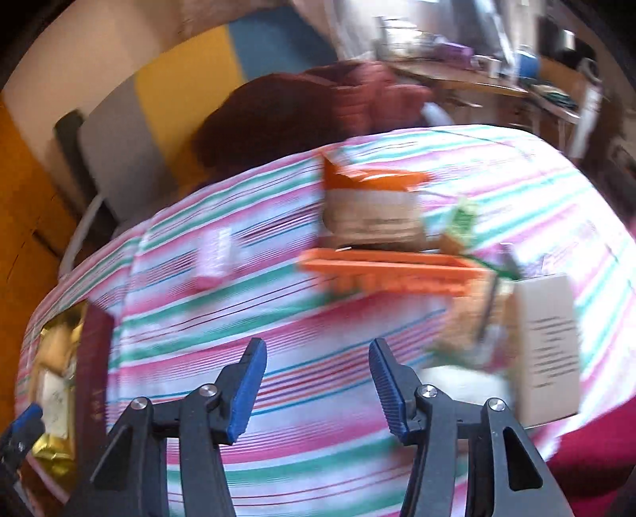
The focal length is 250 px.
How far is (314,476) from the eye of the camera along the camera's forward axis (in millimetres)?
136

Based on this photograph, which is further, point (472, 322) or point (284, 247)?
point (284, 247)

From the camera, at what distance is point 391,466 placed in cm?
13.0

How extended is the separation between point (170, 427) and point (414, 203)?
0.21 meters

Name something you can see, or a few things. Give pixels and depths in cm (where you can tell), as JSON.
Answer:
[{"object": "cluttered desk", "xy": [497, 76]}, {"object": "pink packet", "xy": [215, 255], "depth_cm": 23.9}, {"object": "white carton", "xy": [551, 350]}, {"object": "orange comb", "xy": [392, 271], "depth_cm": 17.3}, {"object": "orange-white pouch", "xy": [370, 207], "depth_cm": 18.0}]

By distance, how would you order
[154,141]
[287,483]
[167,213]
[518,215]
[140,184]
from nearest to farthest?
[287,483] < [518,215] < [167,213] < [154,141] < [140,184]

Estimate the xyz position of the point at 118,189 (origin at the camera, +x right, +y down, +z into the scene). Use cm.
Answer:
(-82.9, -37.1, 71.5)

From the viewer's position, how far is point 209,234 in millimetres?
254

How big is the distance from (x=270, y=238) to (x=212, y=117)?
581 mm

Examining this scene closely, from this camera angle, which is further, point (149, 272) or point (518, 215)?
point (149, 272)

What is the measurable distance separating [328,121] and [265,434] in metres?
0.48

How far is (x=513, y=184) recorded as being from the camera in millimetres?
251

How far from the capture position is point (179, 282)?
0.860 feet

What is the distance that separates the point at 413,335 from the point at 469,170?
10.44 inches

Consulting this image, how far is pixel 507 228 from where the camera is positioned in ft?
0.72

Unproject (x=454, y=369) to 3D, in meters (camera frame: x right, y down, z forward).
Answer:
(0.088, 0.058, 0.131)

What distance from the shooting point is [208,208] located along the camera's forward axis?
0.33 m

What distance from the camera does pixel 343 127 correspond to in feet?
1.27
